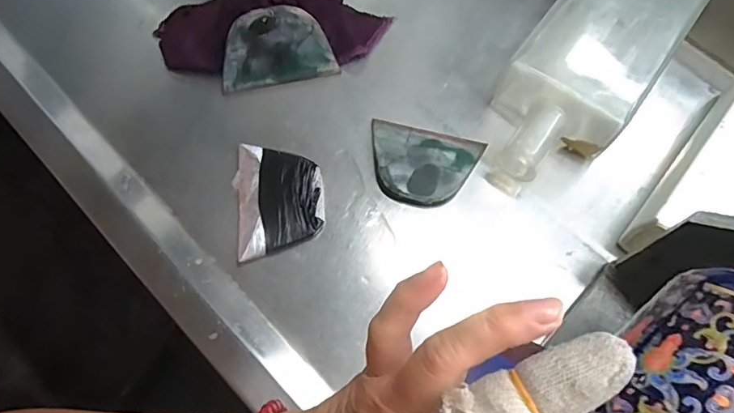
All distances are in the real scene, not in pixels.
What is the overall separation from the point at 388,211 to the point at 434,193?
35 mm

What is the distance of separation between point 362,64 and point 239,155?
0.12 meters

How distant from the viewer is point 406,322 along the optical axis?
20.2cm

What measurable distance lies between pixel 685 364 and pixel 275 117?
30.3 cm

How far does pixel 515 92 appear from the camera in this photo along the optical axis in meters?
0.38

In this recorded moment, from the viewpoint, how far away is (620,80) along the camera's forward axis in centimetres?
35.7

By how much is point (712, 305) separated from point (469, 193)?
18.1 cm

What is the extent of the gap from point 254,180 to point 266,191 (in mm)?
13

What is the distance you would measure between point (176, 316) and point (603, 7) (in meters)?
0.37

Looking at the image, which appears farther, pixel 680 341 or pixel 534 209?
pixel 534 209

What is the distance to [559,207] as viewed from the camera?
368 millimetres

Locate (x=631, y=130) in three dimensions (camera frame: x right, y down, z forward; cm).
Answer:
(20.3, -5.8, 39.6)

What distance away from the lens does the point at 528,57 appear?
1.183 ft

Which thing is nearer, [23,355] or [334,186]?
[334,186]

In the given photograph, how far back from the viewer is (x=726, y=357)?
0.638 feet

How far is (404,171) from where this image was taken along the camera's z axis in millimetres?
362

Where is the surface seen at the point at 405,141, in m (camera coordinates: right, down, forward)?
(0.028, -0.048, 0.376)

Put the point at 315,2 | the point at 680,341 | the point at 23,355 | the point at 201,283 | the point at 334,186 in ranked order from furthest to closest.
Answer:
the point at 23,355, the point at 315,2, the point at 334,186, the point at 201,283, the point at 680,341

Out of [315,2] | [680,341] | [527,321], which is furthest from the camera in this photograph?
[315,2]

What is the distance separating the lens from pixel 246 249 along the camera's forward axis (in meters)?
0.34

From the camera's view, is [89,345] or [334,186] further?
[89,345]

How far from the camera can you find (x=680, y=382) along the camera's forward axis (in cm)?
19.7

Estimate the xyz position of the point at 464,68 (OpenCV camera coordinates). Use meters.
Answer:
(0.079, -0.112, 0.417)
